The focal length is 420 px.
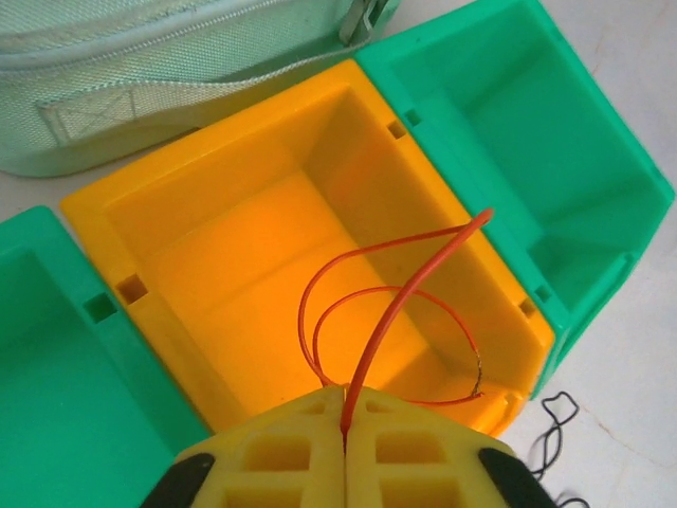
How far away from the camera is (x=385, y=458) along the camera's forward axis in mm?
71

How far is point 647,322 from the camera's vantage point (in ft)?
0.981

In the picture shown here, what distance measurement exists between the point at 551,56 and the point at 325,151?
0.130 m

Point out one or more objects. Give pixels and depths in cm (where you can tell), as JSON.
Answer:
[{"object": "orange-red cable", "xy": [413, 277]}, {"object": "orange bin", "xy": [227, 121], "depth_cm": 14.3}]

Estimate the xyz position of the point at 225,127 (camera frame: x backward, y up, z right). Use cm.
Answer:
(-14.2, 4.3, -3.9)

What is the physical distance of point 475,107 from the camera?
0.855 feet

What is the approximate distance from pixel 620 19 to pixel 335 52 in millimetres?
341

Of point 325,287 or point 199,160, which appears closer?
point 199,160

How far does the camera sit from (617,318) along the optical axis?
0.950 feet

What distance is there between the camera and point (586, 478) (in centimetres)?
25.1

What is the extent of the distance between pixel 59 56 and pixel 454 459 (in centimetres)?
14.6

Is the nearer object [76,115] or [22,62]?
[22,62]

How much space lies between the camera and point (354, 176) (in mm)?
195

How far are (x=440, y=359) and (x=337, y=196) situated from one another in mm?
105

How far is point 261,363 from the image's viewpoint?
0.199 meters

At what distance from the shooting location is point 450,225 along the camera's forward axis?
0.544 feet

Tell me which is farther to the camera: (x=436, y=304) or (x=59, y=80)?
(x=436, y=304)

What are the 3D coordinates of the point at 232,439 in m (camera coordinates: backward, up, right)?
(-0.068, -0.030, -0.017)
